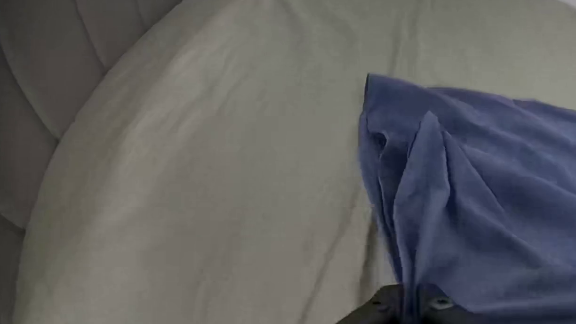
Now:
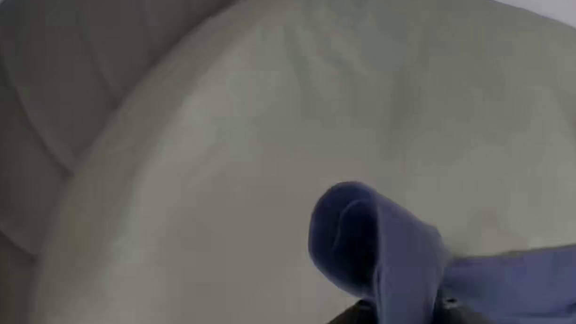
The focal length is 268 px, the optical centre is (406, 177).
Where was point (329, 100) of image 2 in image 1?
[321, 49]
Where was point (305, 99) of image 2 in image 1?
[296, 49]
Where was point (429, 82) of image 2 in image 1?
[422, 36]
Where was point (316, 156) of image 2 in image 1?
[308, 96]
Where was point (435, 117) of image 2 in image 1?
[428, 65]
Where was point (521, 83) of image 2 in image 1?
[513, 42]
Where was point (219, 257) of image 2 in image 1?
[202, 197]
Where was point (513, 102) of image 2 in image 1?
[505, 57]
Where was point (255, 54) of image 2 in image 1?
[246, 15]
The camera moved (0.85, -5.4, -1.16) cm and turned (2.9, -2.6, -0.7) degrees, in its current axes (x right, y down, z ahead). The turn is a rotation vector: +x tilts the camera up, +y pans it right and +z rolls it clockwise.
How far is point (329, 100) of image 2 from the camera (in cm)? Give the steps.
In image 1: (321, 49)
Lens distortion: too large to triangulate
Depth by eye ≈ 36.5 cm
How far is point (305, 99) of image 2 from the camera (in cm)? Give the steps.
In image 1: (296, 49)
Lens distortion: too large to triangulate
Depth by eye ≈ 36.1 cm
